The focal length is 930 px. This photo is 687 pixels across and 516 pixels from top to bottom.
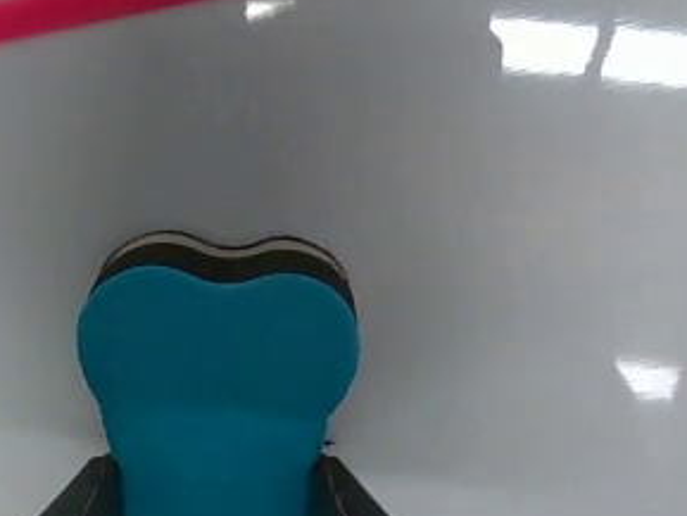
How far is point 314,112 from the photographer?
140mm

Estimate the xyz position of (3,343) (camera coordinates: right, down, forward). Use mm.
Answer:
(-58, 14, 153)

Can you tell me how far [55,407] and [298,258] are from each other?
5.4 cm

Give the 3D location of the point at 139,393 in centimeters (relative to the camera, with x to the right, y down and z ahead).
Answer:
(-3.0, 2.0, 13.2)

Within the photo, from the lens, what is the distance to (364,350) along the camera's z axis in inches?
5.98

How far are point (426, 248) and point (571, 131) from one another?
0.026 meters

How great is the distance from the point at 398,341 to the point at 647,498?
0.051 m

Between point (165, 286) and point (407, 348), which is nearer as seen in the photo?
point (165, 286)

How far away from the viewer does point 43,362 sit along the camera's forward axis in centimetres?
15.4

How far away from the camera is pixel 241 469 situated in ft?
0.457

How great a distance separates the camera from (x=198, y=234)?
14.6cm

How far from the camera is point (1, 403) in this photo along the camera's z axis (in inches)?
6.15

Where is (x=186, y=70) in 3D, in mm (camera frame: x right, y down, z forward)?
(-23, -27, 139)

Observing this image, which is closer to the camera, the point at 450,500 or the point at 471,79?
the point at 471,79

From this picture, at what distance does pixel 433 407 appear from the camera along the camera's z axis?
0.155 metres

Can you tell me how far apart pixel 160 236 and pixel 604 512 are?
0.290 ft

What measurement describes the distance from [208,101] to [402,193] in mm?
32

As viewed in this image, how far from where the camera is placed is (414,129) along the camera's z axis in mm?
141

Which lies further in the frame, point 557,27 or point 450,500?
point 450,500

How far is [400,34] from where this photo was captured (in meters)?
0.137

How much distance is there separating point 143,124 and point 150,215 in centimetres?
1.4
